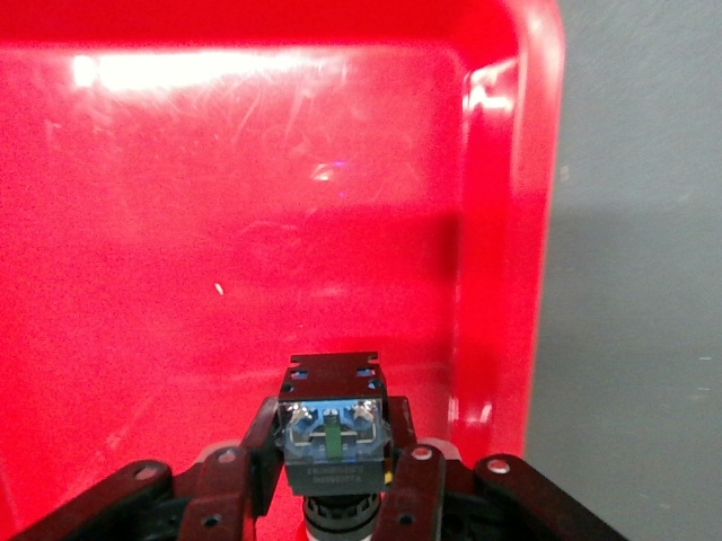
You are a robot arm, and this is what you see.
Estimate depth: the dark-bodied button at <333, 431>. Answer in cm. 13.6 cm
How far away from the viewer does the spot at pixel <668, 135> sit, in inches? 6.8 in
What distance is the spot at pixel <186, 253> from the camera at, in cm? 17.9 cm
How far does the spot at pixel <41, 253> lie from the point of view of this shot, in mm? 176 mm
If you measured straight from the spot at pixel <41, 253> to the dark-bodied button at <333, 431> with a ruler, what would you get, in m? 0.141 m
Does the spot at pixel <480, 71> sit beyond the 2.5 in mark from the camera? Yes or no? Yes
